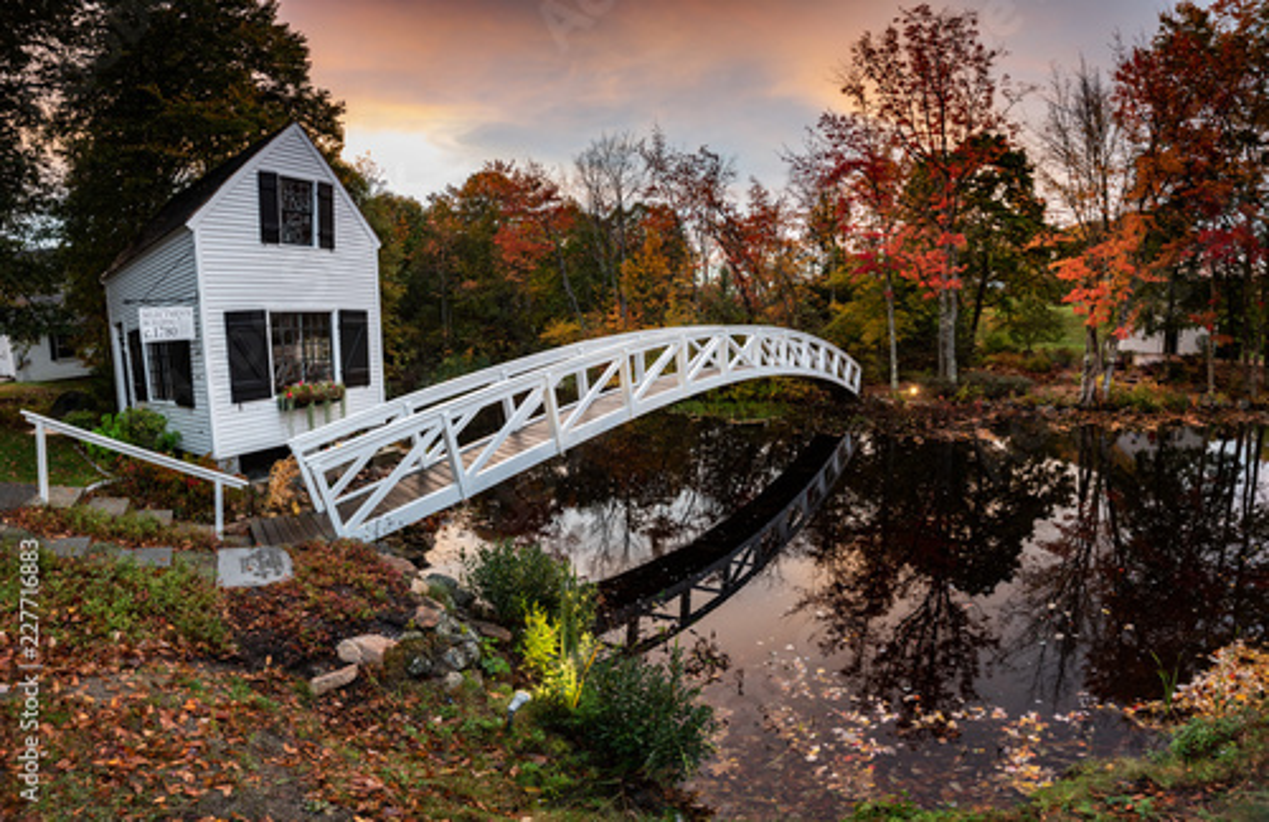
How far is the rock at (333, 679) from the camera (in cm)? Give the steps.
Opposite edges: (309, 689), (359, 671)
True size ~ 40.4 cm
Apparent size = sqrt((359 - 309)**2 + (689 - 671)**2) = 53 px
Focal length ~ 640 px
Distance from the camera = focal length * true size / apparent size = 640 * 40.4 / 53 = 487.8 cm
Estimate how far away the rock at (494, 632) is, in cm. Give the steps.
Opposite edges: (472, 624), (512, 637)
True size ~ 43.8 cm
Apparent size = sqrt((512 - 472)**2 + (637 - 624)**2) = 42 px
Distance from the camera = focal length * true size / apparent size = 640 * 43.8 / 42 = 667.4 cm
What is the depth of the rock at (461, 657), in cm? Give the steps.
Opposite edges: (443, 661), (480, 650)
True size ~ 34.2 cm
Apparent size = sqrt((480 - 443)**2 + (661 - 650)**2) = 39 px
Distance from the camera = focal length * true size / apparent size = 640 * 34.2 / 39 = 561.2 cm
